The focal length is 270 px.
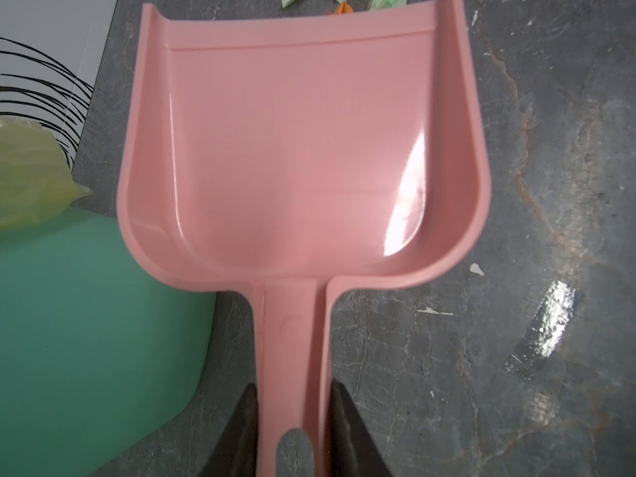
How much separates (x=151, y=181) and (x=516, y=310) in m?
0.253

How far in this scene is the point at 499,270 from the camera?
0.714 feet

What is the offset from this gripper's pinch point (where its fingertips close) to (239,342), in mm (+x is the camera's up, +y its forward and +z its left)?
(-50, 180, 74)

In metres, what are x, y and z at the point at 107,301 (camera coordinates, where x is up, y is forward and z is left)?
(-0.038, 0.159, 0.135)

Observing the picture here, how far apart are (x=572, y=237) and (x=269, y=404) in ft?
0.785

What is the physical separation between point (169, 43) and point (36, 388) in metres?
0.182

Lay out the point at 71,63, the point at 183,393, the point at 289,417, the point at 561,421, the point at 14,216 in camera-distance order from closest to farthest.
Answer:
the point at 289,417, the point at 14,216, the point at 561,421, the point at 183,393, the point at 71,63

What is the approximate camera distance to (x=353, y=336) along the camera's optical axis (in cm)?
24.1

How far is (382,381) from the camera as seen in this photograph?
230 mm

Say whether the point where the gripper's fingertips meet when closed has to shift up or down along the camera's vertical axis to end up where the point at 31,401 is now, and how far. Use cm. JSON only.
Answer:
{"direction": "down", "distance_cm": 2.8}

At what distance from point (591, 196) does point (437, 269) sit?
19.9 cm

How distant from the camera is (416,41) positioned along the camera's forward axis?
0.424 ft

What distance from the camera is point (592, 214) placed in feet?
0.679

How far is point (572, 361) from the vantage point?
0.198 metres

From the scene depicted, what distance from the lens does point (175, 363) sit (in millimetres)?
228

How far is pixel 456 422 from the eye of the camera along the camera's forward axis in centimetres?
21.2

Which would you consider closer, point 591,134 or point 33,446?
point 33,446

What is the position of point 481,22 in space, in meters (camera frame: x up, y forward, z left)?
(0.175, 0.247, -0.140)

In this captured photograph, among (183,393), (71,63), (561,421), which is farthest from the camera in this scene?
(71,63)

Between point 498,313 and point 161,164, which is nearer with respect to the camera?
point 161,164

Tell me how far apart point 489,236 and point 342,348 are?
5.84 inches

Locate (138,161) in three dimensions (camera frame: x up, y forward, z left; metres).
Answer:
(0.030, 0.106, 0.075)

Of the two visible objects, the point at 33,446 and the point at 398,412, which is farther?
the point at 398,412

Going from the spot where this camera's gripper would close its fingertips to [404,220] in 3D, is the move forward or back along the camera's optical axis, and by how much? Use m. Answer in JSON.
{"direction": "forward", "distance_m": 0.032}

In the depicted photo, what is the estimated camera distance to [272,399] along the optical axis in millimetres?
83

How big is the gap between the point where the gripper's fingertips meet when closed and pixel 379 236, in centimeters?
7.2

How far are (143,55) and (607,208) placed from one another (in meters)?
0.301
